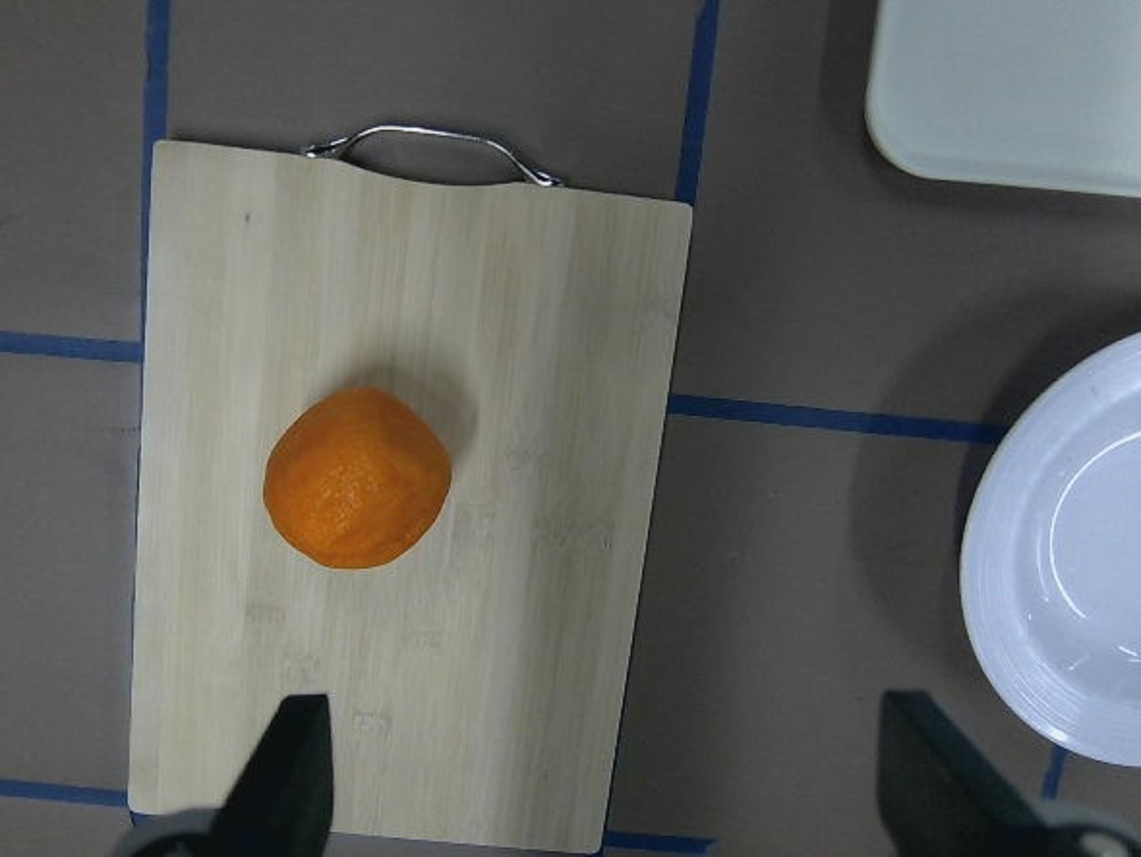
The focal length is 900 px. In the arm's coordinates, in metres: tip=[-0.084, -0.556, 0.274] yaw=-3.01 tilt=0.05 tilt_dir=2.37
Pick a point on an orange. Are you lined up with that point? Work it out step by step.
Orange: pixel (356, 474)
Spot straight below the gripper: (540, 431)
Gap right in the picture ≈ -0.076 m
Gap up in the picture ≈ -0.002 m
Picture right, in the arm's axes = (cos(yaw), sin(yaw)) = (cos(-3.01), sin(-3.01)) = (-0.991, -0.131)
Picture up, in the arm's axes = (-sin(yaw), cos(yaw)) = (0.131, -0.991)
Move = gap right * picture right + gap up * picture up = -0.076 * (-0.991, -0.131) + (-0.002) * (0.131, -0.991) = (0.075, 0.012) m
Goal = tip + move = (-0.084, -0.556) + (0.075, 0.012) = (-0.009, -0.544) m
Length of the move = sqrt(0.075^2 + 0.012^2) = 0.076 m
Lined up (within 0.02 m)? 0.076 >= 0.02, so no
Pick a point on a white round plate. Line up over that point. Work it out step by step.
White round plate: pixel (1053, 532)
Spot straight below the gripper: (540, 431)
Gap right in the picture ≈ 0.251 m
Gap up in the picture ≈ -0.056 m
Picture right, in the arm's axes = (cos(yaw), sin(yaw)) = (cos(-3.01), sin(-3.01)) = (-0.991, -0.131)
Picture up, in the arm's axes = (-sin(yaw), cos(yaw)) = (0.131, -0.991)
Move = gap right * picture right + gap up * picture up = 0.251 * (-0.991, -0.131) + (-0.056) * (0.131, -0.991) = (-0.256, 0.023) m
Goal = tip + move = (-0.084, -0.556) + (-0.256, 0.023) = (-0.340, -0.533) m
Length of the move = sqrt((-0.256)^2 + 0.023^2) = 0.257 m
Lined up before moving (within 0.02 m)? 0.257 >= 0.02, so no
